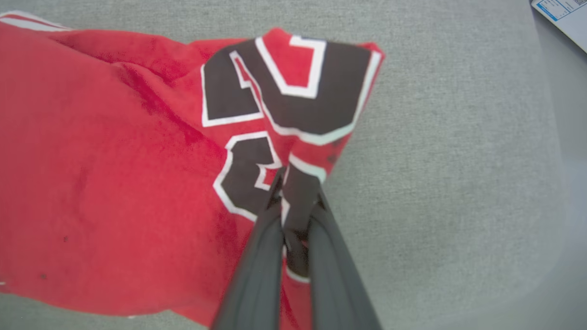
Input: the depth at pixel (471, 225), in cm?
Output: 15.5 centimetres
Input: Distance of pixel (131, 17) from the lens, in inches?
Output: 5.5 inches
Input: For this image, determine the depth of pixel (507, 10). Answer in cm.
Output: 16.4 centimetres
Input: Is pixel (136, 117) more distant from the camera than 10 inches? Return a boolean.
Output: false
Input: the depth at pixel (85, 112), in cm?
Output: 14.2 centimetres
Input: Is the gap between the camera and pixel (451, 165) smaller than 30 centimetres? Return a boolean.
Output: true
